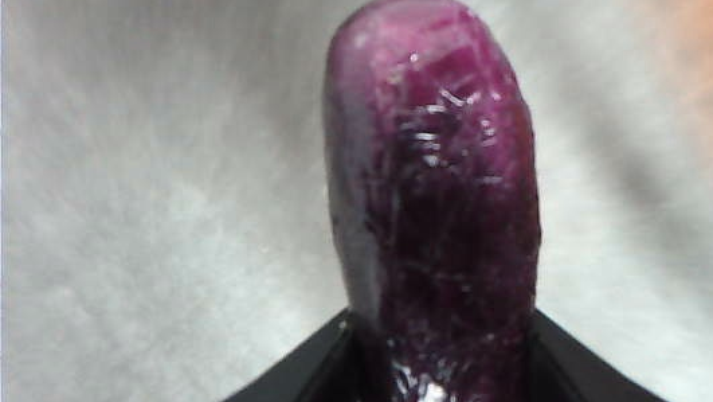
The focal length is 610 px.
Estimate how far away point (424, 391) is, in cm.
10.6
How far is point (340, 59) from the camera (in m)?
0.099
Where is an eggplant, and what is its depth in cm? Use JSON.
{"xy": [427, 120], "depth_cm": 9.5}
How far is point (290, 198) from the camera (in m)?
0.265
